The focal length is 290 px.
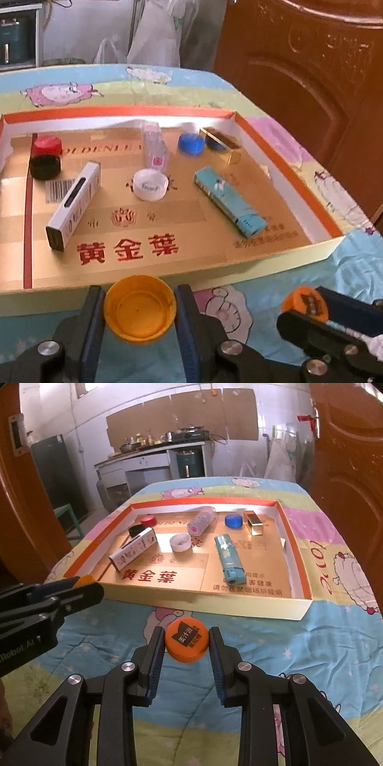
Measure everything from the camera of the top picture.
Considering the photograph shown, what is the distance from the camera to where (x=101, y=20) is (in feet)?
5.421

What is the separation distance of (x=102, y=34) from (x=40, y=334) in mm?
2035

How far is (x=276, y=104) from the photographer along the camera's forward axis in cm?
81.7

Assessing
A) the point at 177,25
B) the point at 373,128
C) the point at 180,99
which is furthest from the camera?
the point at 177,25

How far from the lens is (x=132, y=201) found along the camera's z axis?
0.241 metres

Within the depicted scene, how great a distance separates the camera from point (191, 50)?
1550 millimetres

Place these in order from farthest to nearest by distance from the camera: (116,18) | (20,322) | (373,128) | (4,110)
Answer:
(116,18)
(373,128)
(4,110)
(20,322)

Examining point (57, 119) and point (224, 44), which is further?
point (224, 44)

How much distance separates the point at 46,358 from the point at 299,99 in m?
0.814

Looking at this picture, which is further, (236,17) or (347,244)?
(236,17)

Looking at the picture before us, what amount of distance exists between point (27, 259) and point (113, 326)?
4.41 inches

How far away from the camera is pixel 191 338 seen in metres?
0.083

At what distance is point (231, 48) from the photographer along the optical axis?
968 mm

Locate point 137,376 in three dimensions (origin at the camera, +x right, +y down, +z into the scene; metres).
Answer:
(-0.027, 0.105, 0.137)

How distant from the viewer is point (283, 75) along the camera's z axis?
0.771 metres

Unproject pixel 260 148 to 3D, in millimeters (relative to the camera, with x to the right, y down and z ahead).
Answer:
(85, -52, 339)

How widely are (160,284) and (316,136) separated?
0.705m

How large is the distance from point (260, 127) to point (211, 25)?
4.209 feet

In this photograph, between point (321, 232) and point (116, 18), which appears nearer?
point (321, 232)

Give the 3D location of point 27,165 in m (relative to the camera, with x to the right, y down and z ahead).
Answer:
(-0.158, -0.029, 0.246)

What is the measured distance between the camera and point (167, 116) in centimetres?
34.8

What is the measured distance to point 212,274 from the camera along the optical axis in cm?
17.9

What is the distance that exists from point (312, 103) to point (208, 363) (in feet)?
2.486
